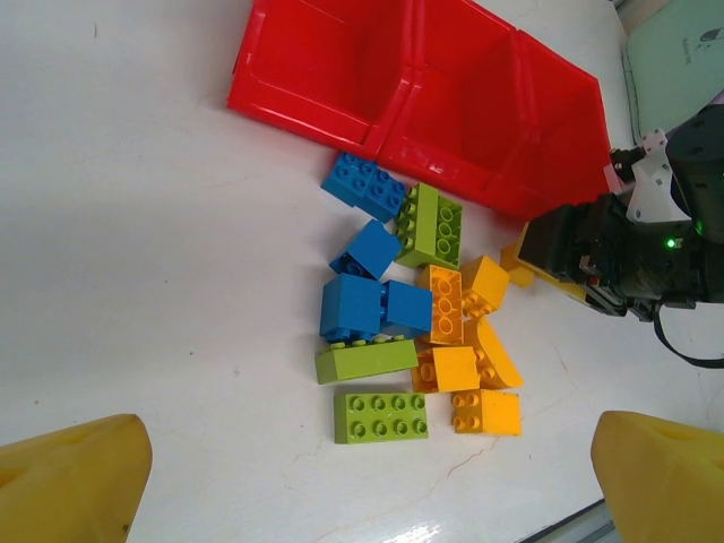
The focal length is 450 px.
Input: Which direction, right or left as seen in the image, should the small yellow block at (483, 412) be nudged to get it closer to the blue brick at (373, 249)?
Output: Left
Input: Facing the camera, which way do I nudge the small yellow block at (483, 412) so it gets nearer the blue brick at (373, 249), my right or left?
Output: Right
